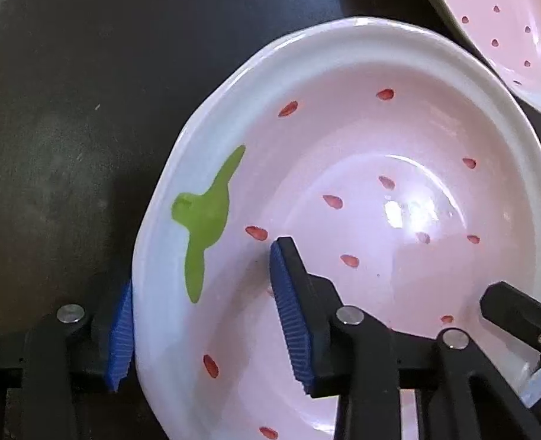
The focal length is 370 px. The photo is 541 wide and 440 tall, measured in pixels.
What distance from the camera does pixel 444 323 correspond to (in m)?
0.155

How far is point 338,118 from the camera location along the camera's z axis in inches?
5.18

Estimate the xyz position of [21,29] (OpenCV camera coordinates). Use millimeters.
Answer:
(-104, -78, 111)

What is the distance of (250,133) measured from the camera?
0.113m

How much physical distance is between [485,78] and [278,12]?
3.92 inches

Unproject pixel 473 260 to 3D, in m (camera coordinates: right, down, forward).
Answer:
(0.099, 0.024, 0.159)

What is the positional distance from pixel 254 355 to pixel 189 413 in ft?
0.115

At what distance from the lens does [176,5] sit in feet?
0.432

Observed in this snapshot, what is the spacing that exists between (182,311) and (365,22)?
0.112m

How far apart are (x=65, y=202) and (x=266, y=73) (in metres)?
0.089

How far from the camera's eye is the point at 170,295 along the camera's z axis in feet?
0.336

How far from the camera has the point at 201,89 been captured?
5.43 inches

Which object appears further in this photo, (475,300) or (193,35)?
(475,300)

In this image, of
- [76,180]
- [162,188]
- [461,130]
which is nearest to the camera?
[162,188]

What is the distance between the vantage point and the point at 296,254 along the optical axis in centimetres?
10.9

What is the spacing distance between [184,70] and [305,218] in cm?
7.6

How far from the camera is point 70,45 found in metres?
0.119

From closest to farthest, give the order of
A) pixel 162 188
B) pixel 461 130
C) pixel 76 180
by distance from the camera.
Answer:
pixel 162 188
pixel 76 180
pixel 461 130

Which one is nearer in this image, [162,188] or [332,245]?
[162,188]

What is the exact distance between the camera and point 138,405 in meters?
0.136

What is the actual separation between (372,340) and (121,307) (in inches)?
2.30

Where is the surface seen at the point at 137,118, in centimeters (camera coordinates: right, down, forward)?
(-5.1, -3.9, 13.1)

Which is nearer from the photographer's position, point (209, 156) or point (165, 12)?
point (209, 156)
